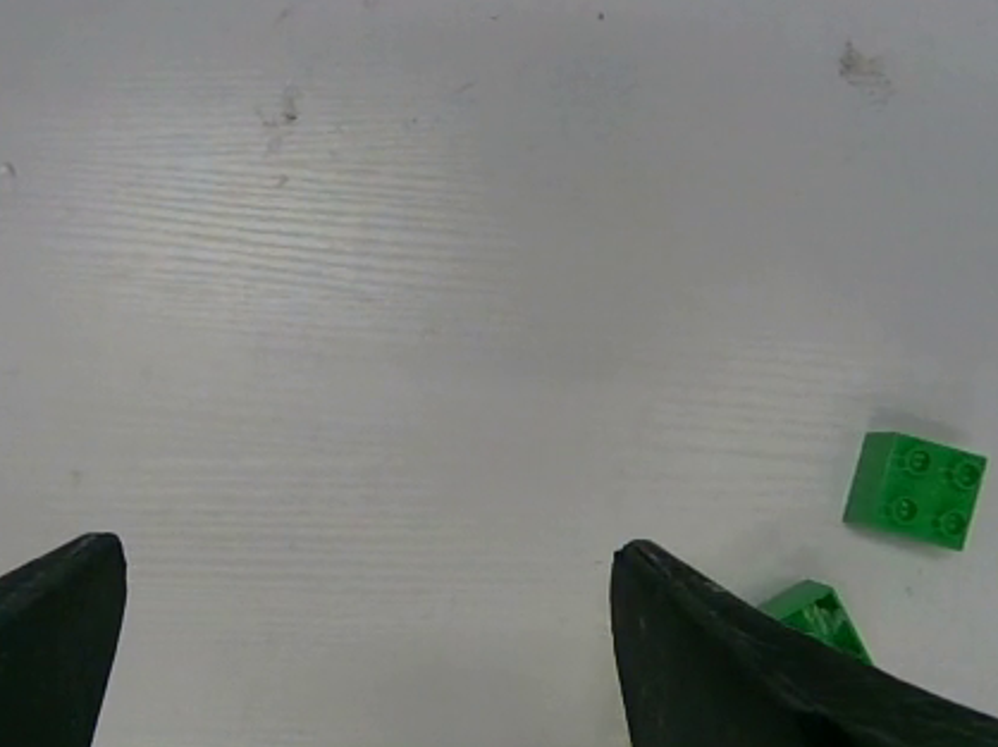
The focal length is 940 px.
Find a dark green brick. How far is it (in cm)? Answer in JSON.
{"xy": [915, 485], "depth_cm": 29.3}
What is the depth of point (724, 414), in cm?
31.2
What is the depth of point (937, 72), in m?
0.31
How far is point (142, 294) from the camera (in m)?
0.31
